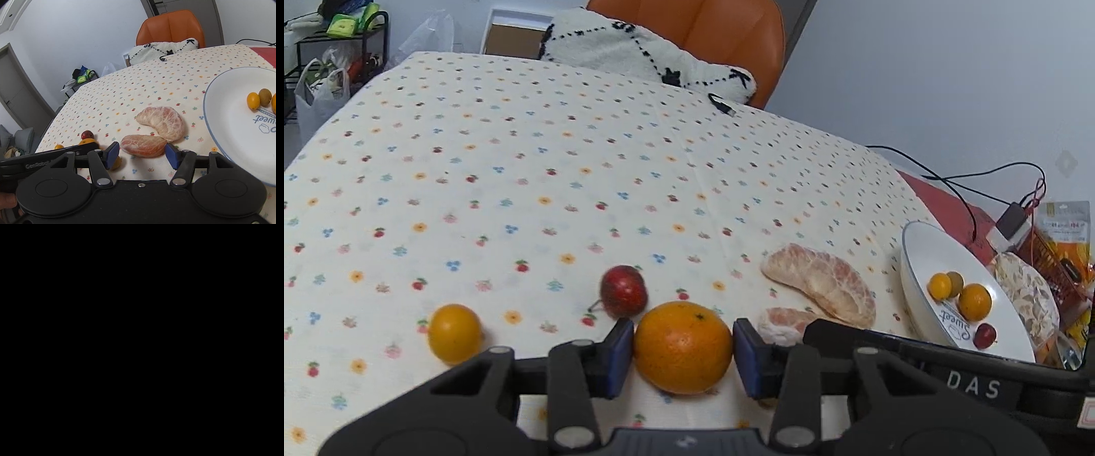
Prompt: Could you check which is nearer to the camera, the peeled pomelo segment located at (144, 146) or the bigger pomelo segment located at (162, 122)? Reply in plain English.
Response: The peeled pomelo segment is nearer.

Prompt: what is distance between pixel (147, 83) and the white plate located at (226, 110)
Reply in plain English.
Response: Estimated: 21.2 centimetres.

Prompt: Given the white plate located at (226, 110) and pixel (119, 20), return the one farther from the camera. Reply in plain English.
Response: Farther: pixel (119, 20)

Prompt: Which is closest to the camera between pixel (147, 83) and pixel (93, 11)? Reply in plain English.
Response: Should be pixel (147, 83).

